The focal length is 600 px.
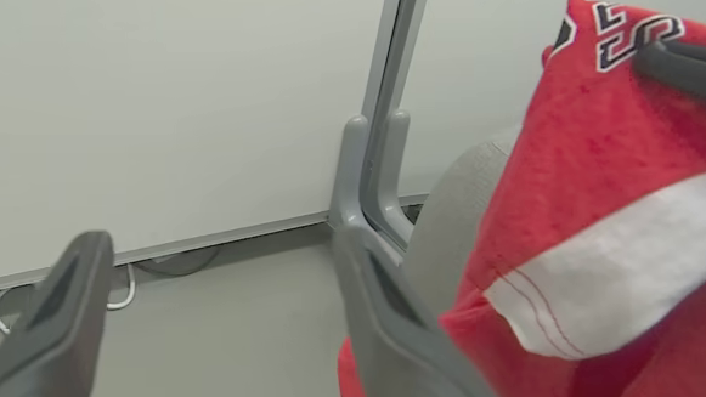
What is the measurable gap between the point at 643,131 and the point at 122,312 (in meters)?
0.741

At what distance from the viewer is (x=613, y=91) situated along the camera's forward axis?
0.186 m

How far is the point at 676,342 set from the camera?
0.200 metres

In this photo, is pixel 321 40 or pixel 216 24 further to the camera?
pixel 321 40

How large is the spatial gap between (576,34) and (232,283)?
2.498 ft

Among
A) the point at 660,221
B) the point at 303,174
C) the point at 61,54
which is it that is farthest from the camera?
the point at 303,174

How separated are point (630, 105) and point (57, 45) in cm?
58.3

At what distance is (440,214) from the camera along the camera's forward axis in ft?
2.202

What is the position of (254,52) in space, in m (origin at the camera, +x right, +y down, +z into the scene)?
(-0.124, -0.185, 0.740)

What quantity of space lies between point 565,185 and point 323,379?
0.632 meters

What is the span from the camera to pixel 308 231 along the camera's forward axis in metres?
1.049

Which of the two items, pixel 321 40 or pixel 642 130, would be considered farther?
pixel 321 40

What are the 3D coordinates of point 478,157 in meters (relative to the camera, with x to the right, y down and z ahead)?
(0.127, -0.043, 0.651)

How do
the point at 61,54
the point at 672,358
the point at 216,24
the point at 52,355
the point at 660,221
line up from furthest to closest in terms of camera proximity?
the point at 216,24
the point at 61,54
the point at 672,358
the point at 660,221
the point at 52,355

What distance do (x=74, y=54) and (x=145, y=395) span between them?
408 mm

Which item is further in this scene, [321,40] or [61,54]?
[321,40]

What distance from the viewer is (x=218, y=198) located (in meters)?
0.821

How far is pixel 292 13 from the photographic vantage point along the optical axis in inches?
29.34

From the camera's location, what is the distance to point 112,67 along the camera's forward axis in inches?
25.19

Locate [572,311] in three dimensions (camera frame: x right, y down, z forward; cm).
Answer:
(6.2, 3.2, 18.2)

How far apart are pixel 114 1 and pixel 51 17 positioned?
0.070 metres

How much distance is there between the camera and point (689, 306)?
7.66 inches

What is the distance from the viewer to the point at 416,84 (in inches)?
36.87
